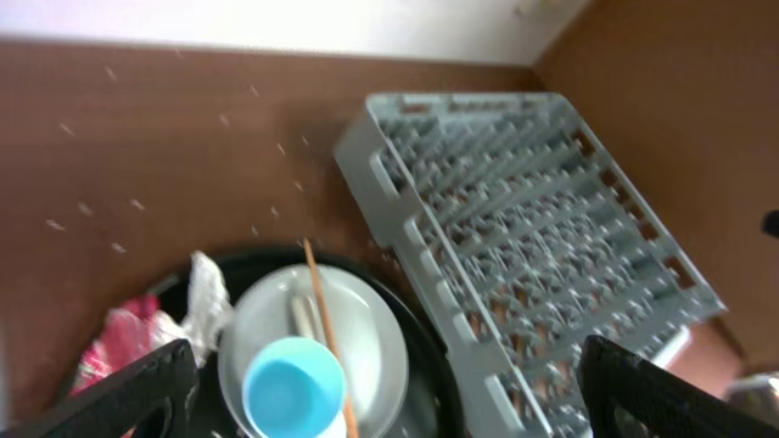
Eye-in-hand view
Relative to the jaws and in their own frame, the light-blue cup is 7.8 centimeters to the left, 19.0 centimeters down and 15.4 centimeters forward.
